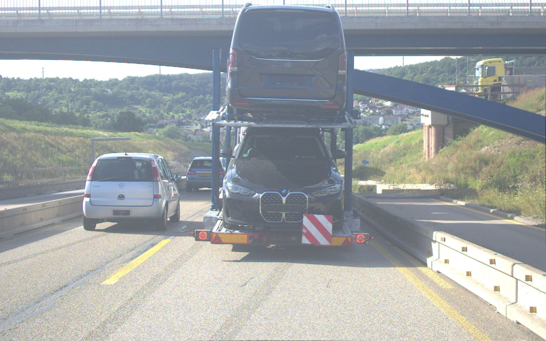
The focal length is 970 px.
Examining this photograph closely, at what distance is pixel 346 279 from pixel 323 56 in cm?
363

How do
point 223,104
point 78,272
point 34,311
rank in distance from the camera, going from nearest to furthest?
point 34,311, point 78,272, point 223,104

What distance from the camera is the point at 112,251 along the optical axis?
15.6m

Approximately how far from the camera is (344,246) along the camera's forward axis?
1389 centimetres

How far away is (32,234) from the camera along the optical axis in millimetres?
18764

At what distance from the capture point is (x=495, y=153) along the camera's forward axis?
186 feet

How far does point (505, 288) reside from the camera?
9.76 m

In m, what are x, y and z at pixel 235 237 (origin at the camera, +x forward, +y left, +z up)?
(13.83, 0.51, -0.99)

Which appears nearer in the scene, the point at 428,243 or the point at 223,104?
the point at 428,243

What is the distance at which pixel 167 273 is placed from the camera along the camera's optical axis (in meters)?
12.7

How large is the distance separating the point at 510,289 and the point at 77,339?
4.17 metres

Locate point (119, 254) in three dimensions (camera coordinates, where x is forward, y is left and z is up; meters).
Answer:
(15.04, 2.34, -1.34)

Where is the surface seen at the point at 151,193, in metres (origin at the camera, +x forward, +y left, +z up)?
(18.87, 2.32, -0.51)

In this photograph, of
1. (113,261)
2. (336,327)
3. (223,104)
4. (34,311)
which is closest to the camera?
(336,327)

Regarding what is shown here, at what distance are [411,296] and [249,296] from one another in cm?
178

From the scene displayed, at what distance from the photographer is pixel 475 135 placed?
235 feet

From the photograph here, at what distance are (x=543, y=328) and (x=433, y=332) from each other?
0.97 meters

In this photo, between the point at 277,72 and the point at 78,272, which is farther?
the point at 277,72

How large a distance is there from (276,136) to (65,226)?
7.16m

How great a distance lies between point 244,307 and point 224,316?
0.46 meters

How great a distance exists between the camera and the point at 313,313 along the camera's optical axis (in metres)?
9.56

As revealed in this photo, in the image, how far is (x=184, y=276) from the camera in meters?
12.4
